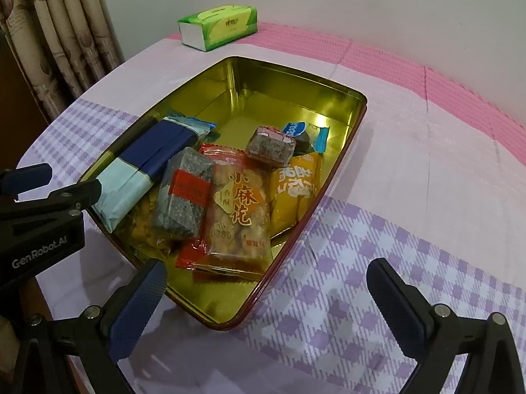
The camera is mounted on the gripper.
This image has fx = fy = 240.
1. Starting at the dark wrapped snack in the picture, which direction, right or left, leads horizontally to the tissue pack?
left
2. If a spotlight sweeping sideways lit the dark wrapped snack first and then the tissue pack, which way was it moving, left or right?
left
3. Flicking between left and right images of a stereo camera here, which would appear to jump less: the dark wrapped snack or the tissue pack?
the tissue pack
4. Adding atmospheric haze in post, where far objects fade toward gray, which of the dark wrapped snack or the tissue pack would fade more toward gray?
the tissue pack
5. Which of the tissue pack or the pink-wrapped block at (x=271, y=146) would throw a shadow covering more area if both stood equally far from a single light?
the tissue pack
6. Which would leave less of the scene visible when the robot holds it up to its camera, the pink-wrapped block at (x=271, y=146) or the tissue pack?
the tissue pack
